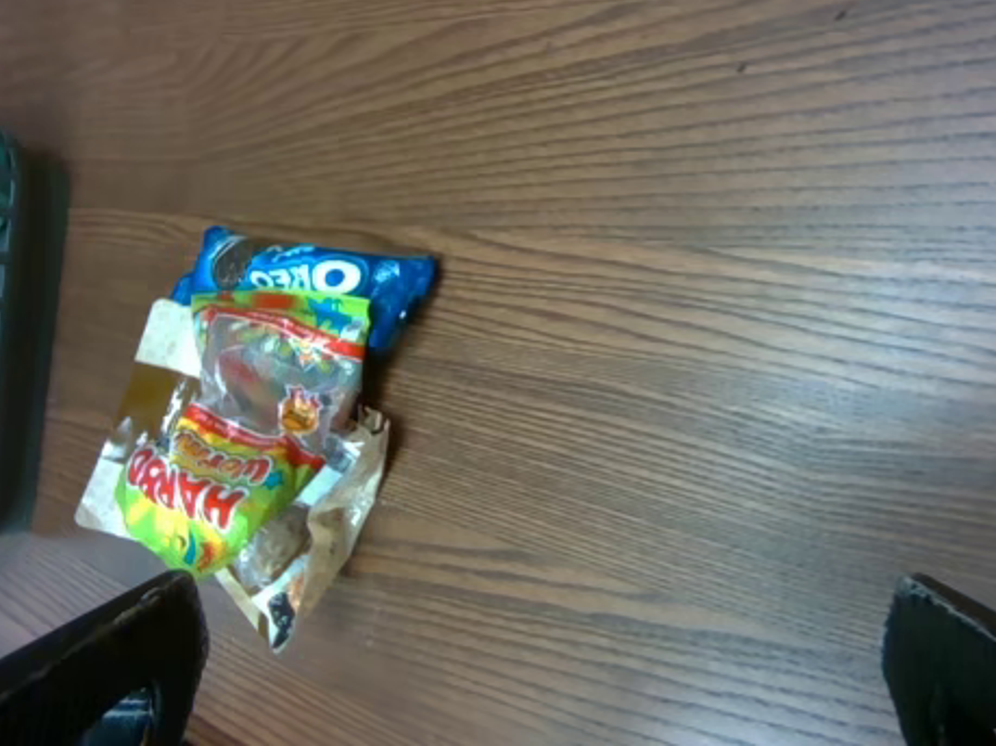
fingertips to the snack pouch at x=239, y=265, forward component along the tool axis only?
33.9 centimeters
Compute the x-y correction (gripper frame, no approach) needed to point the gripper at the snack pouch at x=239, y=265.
left 18.6 centimeters; down 5.9 centimeters
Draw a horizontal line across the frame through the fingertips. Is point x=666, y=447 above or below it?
above
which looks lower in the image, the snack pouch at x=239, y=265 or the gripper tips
the gripper tips
